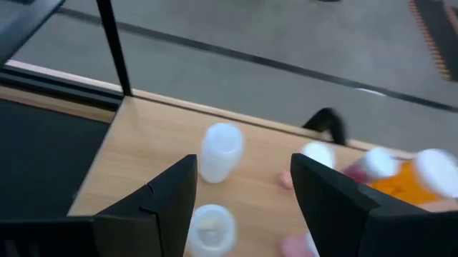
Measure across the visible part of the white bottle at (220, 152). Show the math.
Real size ≈ 3.1 cm
Opposite edges: (201, 151), (240, 155)
Size in the image = √((240 − 201)² + (155 − 151)²) = 39 px
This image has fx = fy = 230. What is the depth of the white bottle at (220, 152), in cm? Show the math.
Distance from the camera = focal length × real size ÷ size in the image = 230 × 3.1 ÷ 39 = 18.3 cm
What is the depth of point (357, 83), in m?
1.716
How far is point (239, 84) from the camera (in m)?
1.475
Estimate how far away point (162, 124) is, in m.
0.245
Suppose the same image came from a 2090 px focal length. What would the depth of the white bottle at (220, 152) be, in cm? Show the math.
Distance from the camera = focal length × real size ÷ size in the image = 2090 × 3.1 ÷ 39 = 166.1 cm
